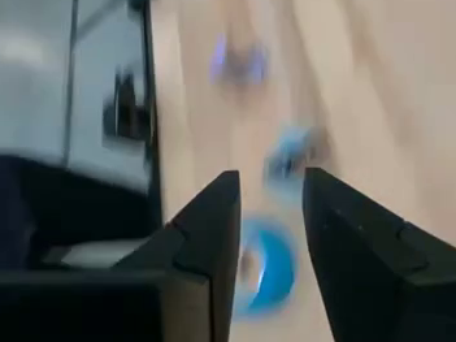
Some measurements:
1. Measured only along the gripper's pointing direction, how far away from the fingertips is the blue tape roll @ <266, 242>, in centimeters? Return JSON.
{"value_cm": 14.6}
